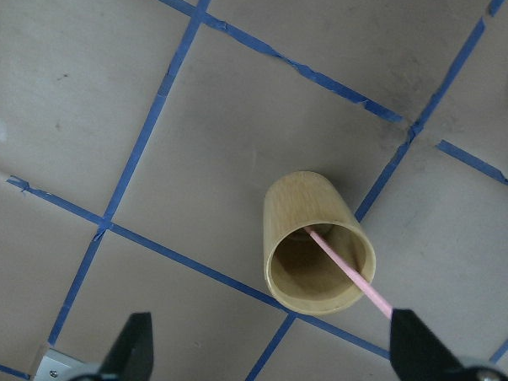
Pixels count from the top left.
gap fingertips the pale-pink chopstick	0.160 m.
